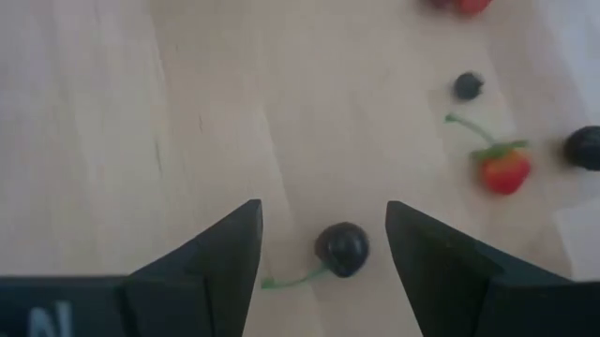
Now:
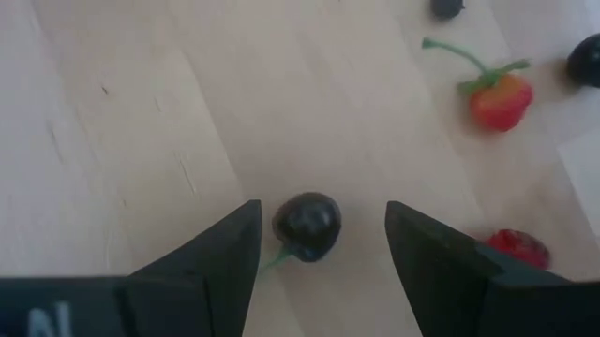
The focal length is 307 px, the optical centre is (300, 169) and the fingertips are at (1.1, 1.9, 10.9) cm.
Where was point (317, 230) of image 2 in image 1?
[349, 252]
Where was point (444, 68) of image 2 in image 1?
[460, 139]
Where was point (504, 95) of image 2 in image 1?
[508, 166]
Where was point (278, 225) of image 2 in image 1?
[321, 247]
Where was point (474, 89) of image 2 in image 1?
[484, 158]
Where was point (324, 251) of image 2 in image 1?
[355, 269]
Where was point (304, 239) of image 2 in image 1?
[338, 259]
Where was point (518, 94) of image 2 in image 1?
[520, 166]
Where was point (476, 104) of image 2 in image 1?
[485, 171]
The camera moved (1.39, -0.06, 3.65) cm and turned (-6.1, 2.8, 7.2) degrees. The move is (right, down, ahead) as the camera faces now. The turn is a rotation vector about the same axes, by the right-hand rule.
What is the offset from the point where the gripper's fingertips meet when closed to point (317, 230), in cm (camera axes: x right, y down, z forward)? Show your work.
Same point in image 1: (349, 252)
Lens distortion: small
Corrected for the turn = (349, 252) rotated by (6.1, -2.8, -7.2) degrees = (341, 212)
Disparity in x = 341 - 317 = 24 px
Pixels from centre = 341 - 300 = 41 px
Depth = (focal length · move right - pixels from centre · move ahead) / disparity = (307 · 1.39 - 41 · 3.65) / 24 = (426.73 - 149.65) / 24 = 277.08 / 24 = 11.5 cm
Right of the camera = (x - centre x) · depth / focal length = (317 - 300) · 11.5 / 307 = 0.6 cm
Down from the camera = (y - centre y) · depth / focal length = (230 - 169) · 11.5 / 307 = 2.3 cm
From the fingertips = (right, down, depth) - fingertips = (0.6, 2.3, 11.5) - (1.1, 1.9, 10.9) = (-0.5, 0.4, 0.6) cm
Between the fingers? yes
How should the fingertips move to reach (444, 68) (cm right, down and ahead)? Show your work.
Same point in image 1: (460, 139)
Lens distortion: small
Corrected for the turn = (460, 139) rotated by (6.1, -2.8, -7.2) degrees = (437, 88)
Disparity in y = 88 - 68 = 20 px
Pixels from centre = 88 - 169 = -81 px
Depth = (focal length · move down - pixels from centre · move ahead) / disparity = (307 · (-0.06) - (-81) · 3.65) / 20 = (-18.42 - (-295.65)) / 20 = 277.23 / 20 = 13.9 cm
Right of the camera = (x - centre x) · depth / focal length = (444 - 300) · 13.9 / 307 = 6.5 cm
Down from the camera = (y - centre y) · depth / focal length = (68 - 169) · 13.9 / 307 = -4.6 cm
From the fingertips = (right, down, depth) - fingertips = (6.5, -4.6, 13.9) - (1.1, 1.9, 10.9) = (5.4, -6.5, 3.0) cm
Between the fingers? no
